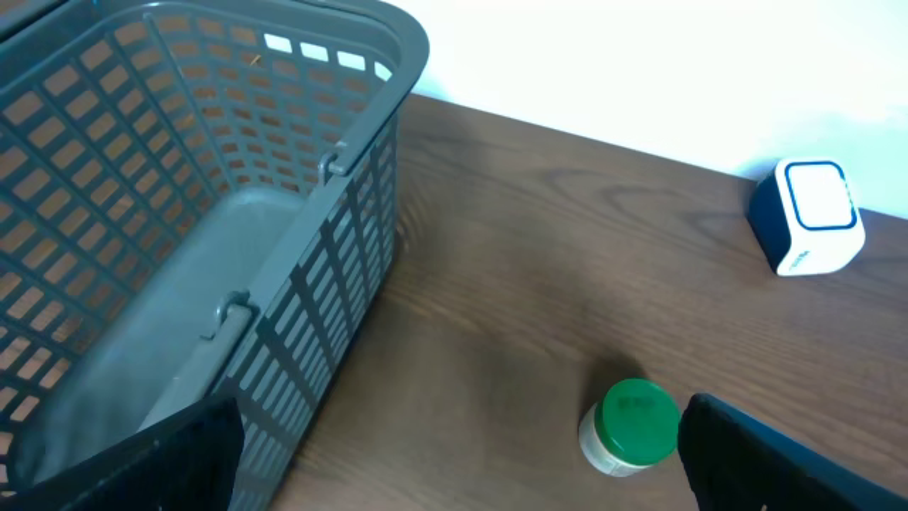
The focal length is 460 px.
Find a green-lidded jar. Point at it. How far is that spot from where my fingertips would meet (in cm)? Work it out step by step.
Where the fingertips would meet: pixel (453, 418), depth ≈ 9.5 cm
Green-lidded jar: pixel (629, 426), depth ≈ 37.2 cm
Ahead = object depth − fingertip depth = 37.2 − 9.5 = 27.7 cm
Right of the fingertips ≈ 14.0 cm
Down from the fingertips ≈ 10.5 cm
Straight-line distance = √(ahead² + right² + down²) = √(27.7² + 14.0² + 10.5²) = 32.8 cm
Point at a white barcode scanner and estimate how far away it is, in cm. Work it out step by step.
Pixel: (802, 215)
Opposite edges: (784, 161), (824, 273)
Size in the image = √((824 − 784)² + (273 − 161)²) = 119 px
Actual size ≈ 14.1 cm
Depth = focal length × actual size / size in the image = 460 × 14.1 / 119 = 54.5 cm
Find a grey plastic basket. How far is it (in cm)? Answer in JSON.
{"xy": [200, 111], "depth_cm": 46.2}
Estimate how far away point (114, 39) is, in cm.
36.9
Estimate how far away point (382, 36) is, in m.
0.343
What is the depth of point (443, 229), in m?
0.579
